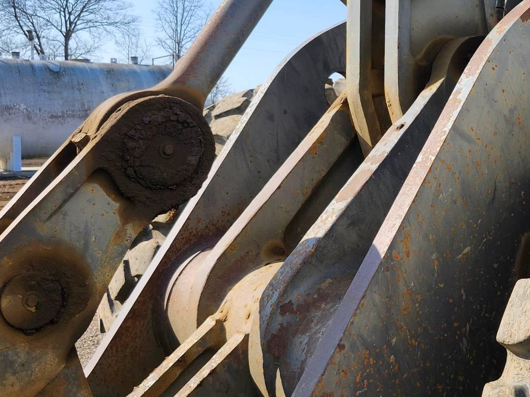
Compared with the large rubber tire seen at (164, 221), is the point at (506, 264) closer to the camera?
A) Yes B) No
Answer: A) Yes
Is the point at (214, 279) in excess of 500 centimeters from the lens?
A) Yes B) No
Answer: B) No
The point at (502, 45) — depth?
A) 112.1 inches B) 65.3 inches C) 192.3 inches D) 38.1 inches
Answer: A) 112.1 inches
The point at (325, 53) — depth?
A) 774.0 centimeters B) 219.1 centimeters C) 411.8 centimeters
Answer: C) 411.8 centimeters
